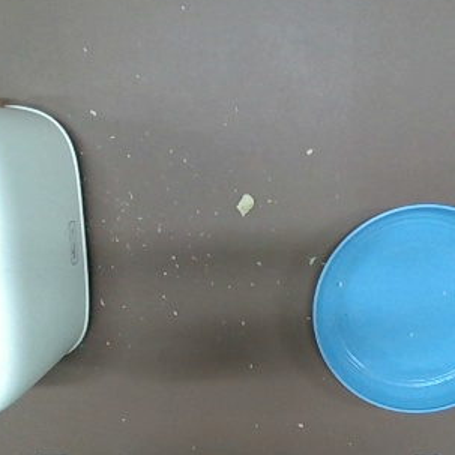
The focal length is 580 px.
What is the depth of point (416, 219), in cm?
52.6
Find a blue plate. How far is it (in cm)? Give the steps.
Location: (419, 316)
Opposite edges: (421, 204), (421, 412)
Span in the image = 412 - 204 = 208 px
Actual span ≈ 19.9 cm
Distance from the camera = focal length × actual span / span in the image = 580 × 19.9 / 208 = 55.5 cm
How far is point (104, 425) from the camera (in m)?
0.58
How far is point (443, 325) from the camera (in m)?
0.55
